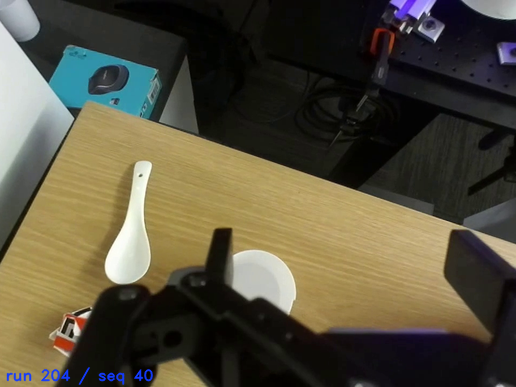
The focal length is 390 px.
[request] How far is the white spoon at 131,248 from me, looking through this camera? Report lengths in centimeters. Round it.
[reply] 41
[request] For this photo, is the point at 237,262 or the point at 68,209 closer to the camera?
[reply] point at 237,262
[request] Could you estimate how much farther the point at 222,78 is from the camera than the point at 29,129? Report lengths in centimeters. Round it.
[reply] 77
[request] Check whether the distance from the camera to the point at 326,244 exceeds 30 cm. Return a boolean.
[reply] True
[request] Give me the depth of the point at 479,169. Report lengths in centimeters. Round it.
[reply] 138
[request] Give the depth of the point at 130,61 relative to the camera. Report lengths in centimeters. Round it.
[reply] 66
